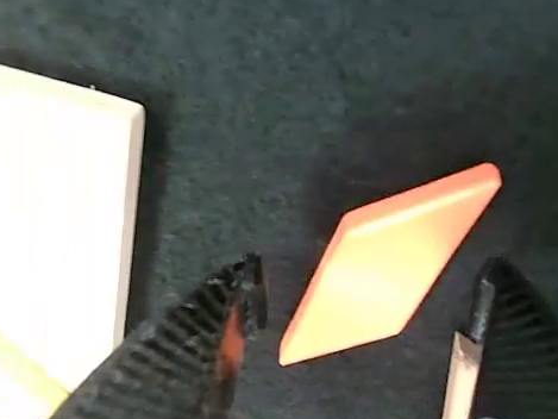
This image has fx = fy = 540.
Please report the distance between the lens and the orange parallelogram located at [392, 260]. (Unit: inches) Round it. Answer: 5 in
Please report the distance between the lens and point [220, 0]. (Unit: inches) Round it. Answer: 4 in
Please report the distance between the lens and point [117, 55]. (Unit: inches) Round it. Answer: 4 in
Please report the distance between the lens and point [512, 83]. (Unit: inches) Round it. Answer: 4 in
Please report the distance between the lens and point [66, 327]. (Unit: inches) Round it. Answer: 6 in
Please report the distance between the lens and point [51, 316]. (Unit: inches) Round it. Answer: 6 in
